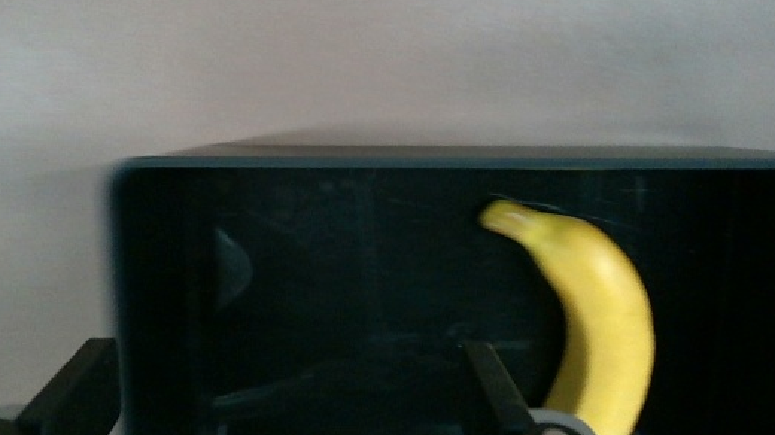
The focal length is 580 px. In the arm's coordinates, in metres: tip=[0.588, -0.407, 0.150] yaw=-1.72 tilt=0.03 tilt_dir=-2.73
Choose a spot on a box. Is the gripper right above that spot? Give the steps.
Box: pixel (301, 288)
Going straight down, the gripper lands at: (301, 236)
Error right in the picture ≈ -0.001 m
Error up in the picture ≈ -0.029 m
Picture right, in the arm's axes = (cos(yaw), sin(yaw)) = (cos(-1.72), sin(-1.72)) = (-0.149, -0.989)
Picture up, in the arm's axes = (-sin(yaw), cos(yaw)) = (0.989, -0.149)
Move = error right × picture right + error up × picture up = -0.001 × (-0.149, -0.989) + (-0.029) × (0.989, -0.149) = (-0.029, 0.005) m
Goal = tip + move = (0.588, -0.407) + (-0.029, 0.005) = (0.559, -0.402) m
Distance to move = √((-0.029)² + 0.005²) = 0.029 m
Lined up (within 0.02 m)? 0.029 ≥ 0.02, so no
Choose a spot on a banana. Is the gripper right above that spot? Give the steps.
Banana: pixel (599, 386)
Going straight down, the gripper lands at: (301, 236)
Error right in the picture ≈ 0.149 m
Error up in the picture ≈ -0.071 m
Picture right, in the arm's axes = (cos(yaw), sin(yaw)) = (cos(-1.72), sin(-1.72)) = (-0.149, -0.989)
Picture up, in the arm's axes = (-sin(yaw), cos(yaw)) = (0.989, -0.149)
Move = error right × picture right + error up × picture up = 0.149 × (-0.149, -0.989) + (-0.071) × (0.989, -0.149) = (-0.092, -0.137) m
Goal = tip + move = (0.588, -0.407) + (-0.092, -0.137) = (0.496, -0.544) m
Distance to move = √((-0.092)² + (-0.137)²) = 0.165 m
Lined up (within 0.02 m)? 0.165 ≥ 0.02, so no
